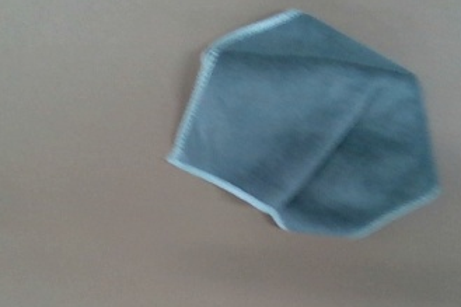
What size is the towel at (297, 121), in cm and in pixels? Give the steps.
Real size ≈ 21.9 cm
Edges: (200, 65), (430, 198)
Apparent size = sqrt((430 - 200)^2 + (198 - 65)^2) = 266 px
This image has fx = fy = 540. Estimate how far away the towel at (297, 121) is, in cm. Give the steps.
Depth = focal length * real size / apparent size = 540 * 21.9 / 266 = 44.5 cm
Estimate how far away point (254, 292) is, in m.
0.481
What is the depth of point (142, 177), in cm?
44.5
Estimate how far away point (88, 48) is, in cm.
41.0
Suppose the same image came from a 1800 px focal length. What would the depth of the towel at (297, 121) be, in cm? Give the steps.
Depth = focal length * real size / apparent size = 1800 * 21.9 / 266 = 148.2 cm
